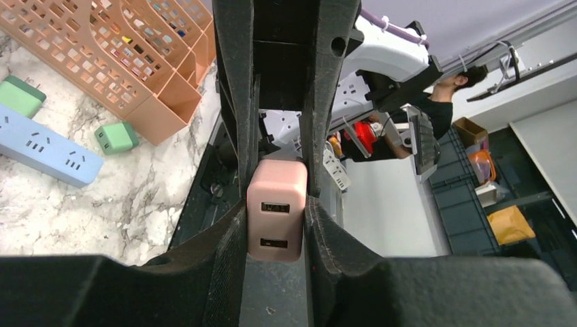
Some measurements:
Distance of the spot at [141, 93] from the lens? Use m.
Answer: around 0.44 m
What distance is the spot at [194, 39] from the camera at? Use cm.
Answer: around 61 cm
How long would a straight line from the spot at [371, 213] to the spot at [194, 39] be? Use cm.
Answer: around 206 cm
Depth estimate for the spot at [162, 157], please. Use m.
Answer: around 0.52 m
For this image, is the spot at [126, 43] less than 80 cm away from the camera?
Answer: yes
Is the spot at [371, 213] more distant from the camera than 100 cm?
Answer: yes
